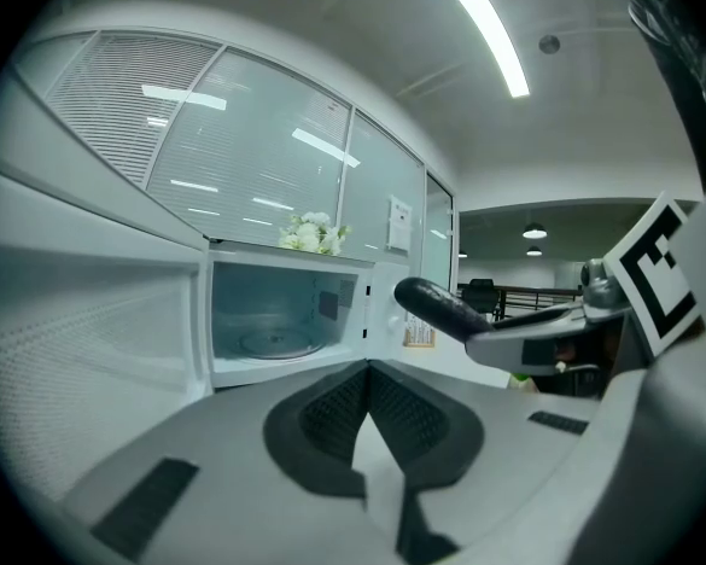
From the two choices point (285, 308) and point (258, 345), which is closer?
point (258, 345)

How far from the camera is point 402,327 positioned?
44.9 centimetres

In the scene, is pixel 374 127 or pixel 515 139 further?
pixel 515 139

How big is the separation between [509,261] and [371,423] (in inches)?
174.42

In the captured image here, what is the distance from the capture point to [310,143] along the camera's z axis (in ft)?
3.198

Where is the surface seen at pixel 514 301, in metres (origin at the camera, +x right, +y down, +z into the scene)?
(3.082, 0.400, 2.746)

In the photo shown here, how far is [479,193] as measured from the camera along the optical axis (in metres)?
2.128

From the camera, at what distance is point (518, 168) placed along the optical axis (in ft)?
5.411

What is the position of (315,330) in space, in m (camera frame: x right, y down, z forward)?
(-0.113, 0.143, 0.537)

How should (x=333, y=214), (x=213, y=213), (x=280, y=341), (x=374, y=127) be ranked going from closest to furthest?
(x=280, y=341), (x=213, y=213), (x=333, y=214), (x=374, y=127)

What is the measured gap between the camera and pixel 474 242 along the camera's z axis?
368.1 centimetres

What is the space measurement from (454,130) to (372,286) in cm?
296.8

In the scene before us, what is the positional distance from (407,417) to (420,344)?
1.820ft

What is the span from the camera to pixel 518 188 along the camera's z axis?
169.6cm

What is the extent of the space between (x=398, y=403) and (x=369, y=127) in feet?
5.985

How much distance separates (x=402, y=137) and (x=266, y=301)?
78.42 inches

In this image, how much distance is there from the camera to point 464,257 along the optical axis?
390.7cm

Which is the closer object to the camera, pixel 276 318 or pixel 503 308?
pixel 276 318

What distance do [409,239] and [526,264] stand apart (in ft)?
10.670

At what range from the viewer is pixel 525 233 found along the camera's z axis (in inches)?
103.35

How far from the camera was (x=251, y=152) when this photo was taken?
2.562 ft

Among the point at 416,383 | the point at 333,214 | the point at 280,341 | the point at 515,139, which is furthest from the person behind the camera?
the point at 515,139

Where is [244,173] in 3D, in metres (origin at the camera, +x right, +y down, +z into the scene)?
(-0.572, -0.556, 0.782)
